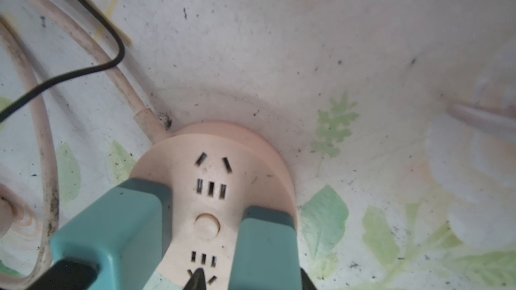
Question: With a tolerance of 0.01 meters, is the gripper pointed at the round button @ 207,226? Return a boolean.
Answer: False

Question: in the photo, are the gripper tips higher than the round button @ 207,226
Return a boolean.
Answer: False

